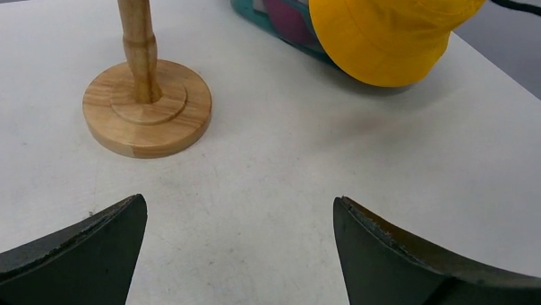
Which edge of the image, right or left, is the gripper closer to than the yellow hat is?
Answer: left
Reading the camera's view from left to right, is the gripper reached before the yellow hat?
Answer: yes
